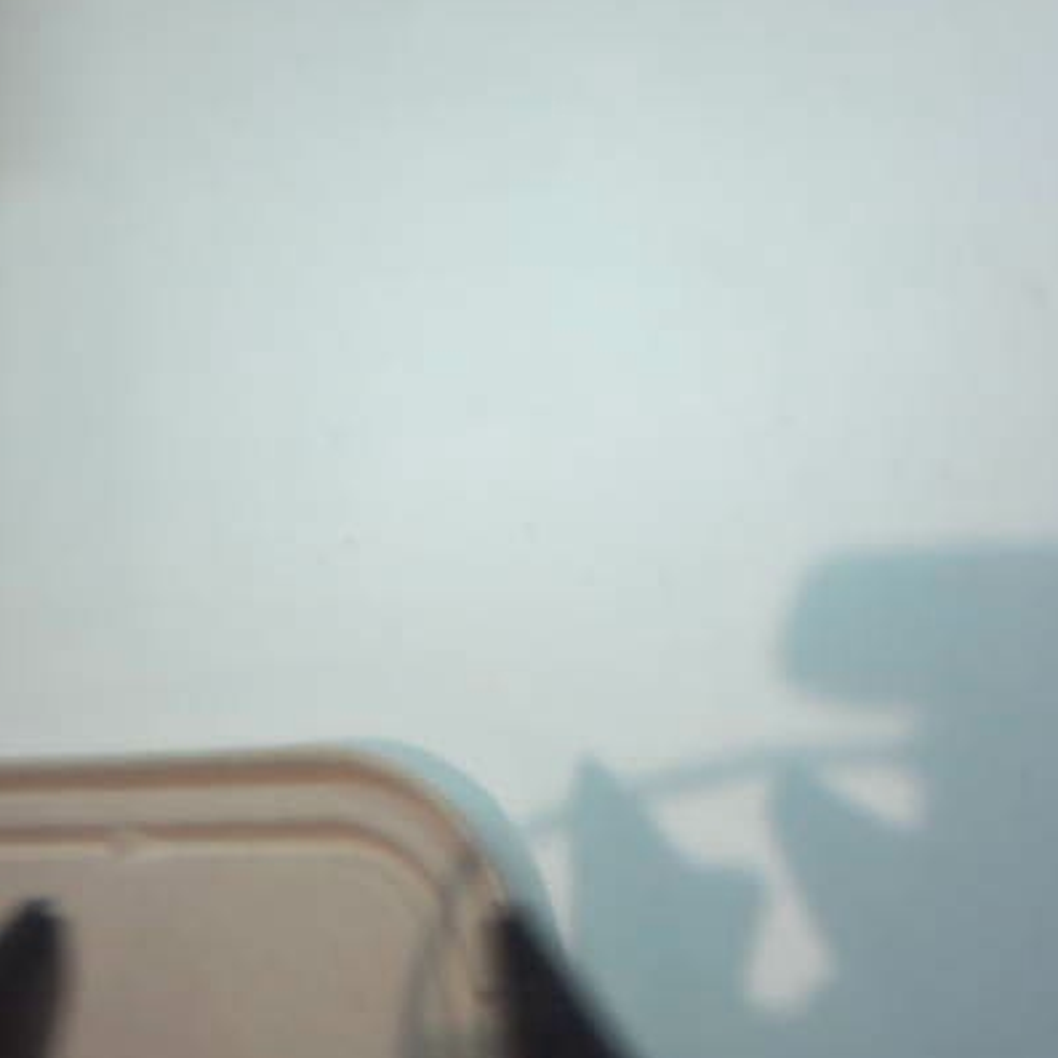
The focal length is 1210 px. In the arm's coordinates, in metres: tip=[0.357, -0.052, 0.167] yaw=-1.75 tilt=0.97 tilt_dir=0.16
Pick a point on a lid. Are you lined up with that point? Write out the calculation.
Lid: at (278, 918)
Where the gripper would land if it went straight down: (700, 932)
Offset right in the picture ≈ -0.087 m
Offset up in the picture ≈ 0.000 m
Picture right, in the arm's axes = (cos(yaw), sin(yaw)) = (cos(-1.75), sin(-1.75)) = (-0.178, -0.984)
Picture up, in the arm's axes = (-sin(yaw), cos(yaw)) = (0.984, -0.178)
Move = offset right × picture right + offset up × picture up = -0.087 × (-0.178, -0.984) + 0.000 × (0.984, -0.178) = (0.015, 0.086) m
Goal = tip + move = (0.357, -0.052) + (0.015, 0.086) = (0.372, 0.034) m
Length of the move = √(0.015² + 0.086²) = 0.087 m
Lined up (within 0.02 m)? 0.087 ≥ 0.02, so no
